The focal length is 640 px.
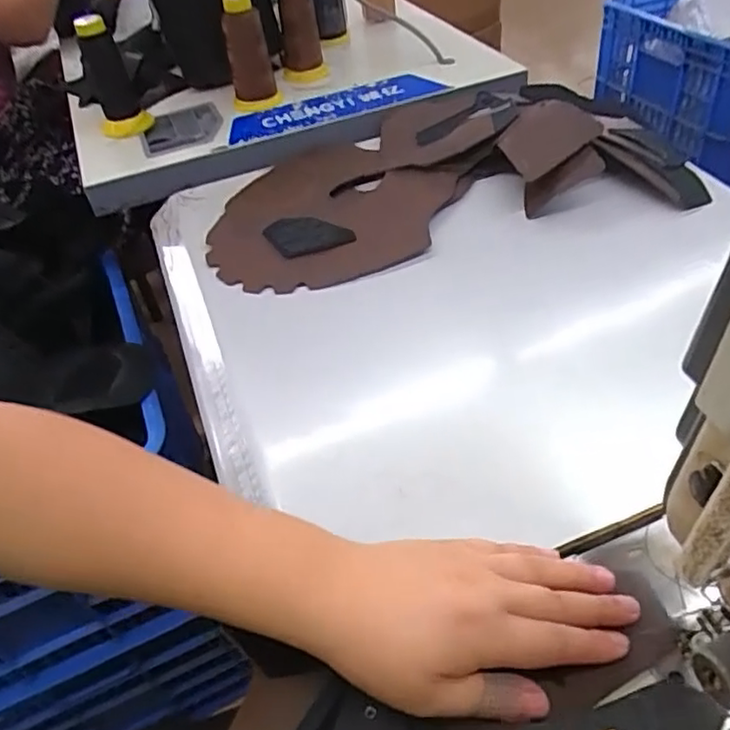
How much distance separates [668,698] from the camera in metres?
0.303

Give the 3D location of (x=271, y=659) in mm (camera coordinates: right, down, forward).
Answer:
(-48, 152, 334)

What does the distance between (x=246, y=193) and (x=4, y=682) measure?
1.978 feet

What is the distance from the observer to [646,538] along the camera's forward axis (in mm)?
362

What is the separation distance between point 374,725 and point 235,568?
0.099 m

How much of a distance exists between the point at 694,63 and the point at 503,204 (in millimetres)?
717

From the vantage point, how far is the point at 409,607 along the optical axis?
287mm

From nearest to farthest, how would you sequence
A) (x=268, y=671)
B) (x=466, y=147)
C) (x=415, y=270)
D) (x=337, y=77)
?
(x=268, y=671) → (x=415, y=270) → (x=466, y=147) → (x=337, y=77)

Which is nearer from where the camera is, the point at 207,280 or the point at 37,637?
the point at 207,280

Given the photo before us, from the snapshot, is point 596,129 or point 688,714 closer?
point 688,714

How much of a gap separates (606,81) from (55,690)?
4.541 ft

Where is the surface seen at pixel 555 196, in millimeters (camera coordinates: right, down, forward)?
(173, -152, 573)

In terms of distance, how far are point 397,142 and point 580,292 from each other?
0.249 m

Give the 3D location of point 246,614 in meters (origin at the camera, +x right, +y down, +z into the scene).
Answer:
(-0.056, 0.119, 0.308)

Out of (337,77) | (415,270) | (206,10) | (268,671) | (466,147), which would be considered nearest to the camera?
(268,671)

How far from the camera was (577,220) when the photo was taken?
1.890 feet

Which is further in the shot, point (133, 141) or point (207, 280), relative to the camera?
point (133, 141)

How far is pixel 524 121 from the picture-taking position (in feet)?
1.963

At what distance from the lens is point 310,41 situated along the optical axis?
30.38 inches

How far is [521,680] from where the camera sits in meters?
0.299

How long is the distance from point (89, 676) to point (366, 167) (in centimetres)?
70.8

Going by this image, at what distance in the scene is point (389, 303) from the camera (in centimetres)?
54.6

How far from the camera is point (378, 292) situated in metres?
0.542
